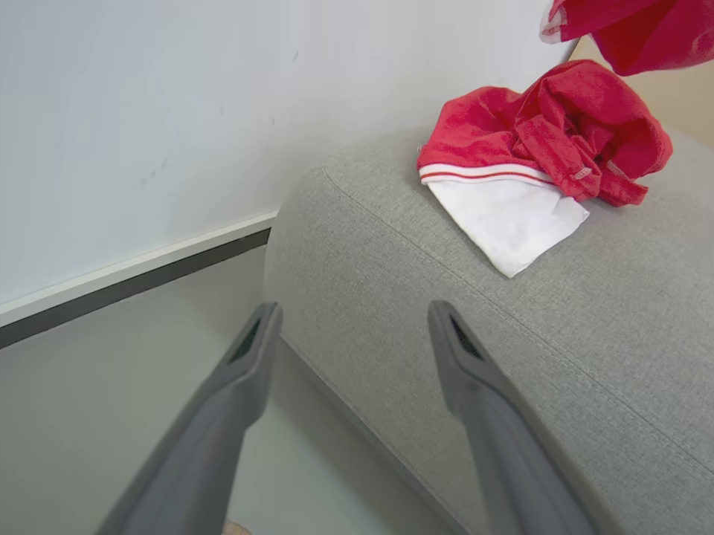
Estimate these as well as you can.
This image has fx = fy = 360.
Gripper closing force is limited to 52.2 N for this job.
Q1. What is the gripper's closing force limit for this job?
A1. The closing force is limited to 52.2 N.

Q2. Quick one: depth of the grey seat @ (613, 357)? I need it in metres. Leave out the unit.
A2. 0.266

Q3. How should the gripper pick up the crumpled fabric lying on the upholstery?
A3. Pinch a raised fold gently

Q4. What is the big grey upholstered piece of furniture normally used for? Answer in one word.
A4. Sitting

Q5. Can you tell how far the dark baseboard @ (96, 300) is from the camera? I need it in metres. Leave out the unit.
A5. 0.531

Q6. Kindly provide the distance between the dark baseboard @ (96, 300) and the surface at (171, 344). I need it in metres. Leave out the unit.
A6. 0.132

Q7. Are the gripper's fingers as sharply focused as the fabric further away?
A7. No, the gripper's fingers look blurrier than the fabric.

